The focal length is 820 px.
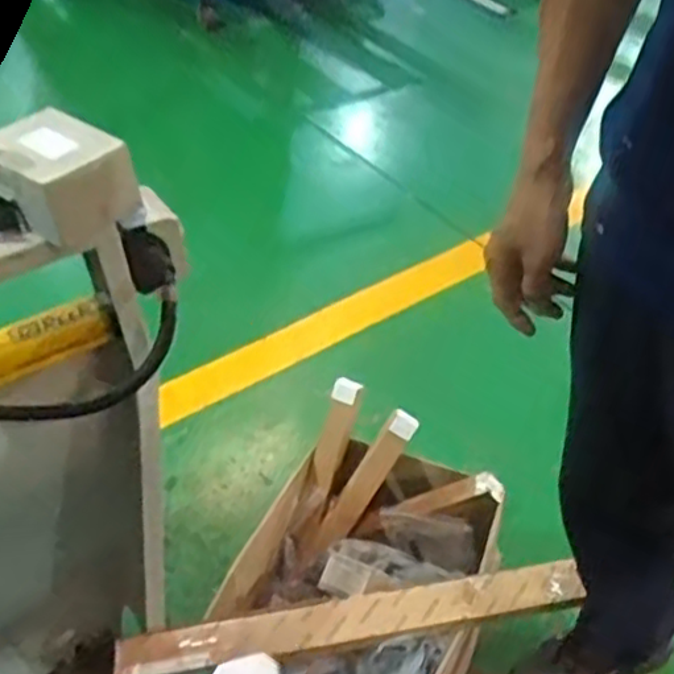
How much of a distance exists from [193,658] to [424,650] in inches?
11.36

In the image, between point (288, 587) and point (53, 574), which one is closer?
point (53, 574)

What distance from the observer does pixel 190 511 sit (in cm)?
145.6

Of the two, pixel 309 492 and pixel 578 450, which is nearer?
pixel 578 450

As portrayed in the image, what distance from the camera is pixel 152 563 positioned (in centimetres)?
106.5

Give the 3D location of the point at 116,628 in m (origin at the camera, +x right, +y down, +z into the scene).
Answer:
(-0.325, 0.433, 1.235)

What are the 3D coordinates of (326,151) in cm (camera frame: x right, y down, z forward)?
(-2.7, -58.1, 264.5)

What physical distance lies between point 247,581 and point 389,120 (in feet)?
6.063

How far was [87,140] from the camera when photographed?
2.663 ft

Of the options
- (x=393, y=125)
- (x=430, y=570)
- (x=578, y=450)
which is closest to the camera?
(x=578, y=450)

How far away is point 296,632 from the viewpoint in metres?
1.041

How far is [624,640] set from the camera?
105.9 cm

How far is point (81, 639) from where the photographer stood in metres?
1.236

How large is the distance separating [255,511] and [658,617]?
2.468 feet

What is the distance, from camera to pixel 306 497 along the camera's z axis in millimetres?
1293

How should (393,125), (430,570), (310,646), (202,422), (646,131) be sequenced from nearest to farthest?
(646,131) < (310,646) < (430,570) < (202,422) < (393,125)

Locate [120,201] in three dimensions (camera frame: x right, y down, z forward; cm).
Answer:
(-20.5, -12.9, 82.7)

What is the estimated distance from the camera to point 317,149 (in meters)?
2.673

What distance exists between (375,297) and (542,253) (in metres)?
1.158

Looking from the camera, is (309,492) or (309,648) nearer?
(309,648)

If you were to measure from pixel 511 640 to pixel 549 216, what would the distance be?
29.85 inches

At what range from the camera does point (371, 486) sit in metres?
1.301

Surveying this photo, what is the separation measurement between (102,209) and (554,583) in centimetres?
71.4
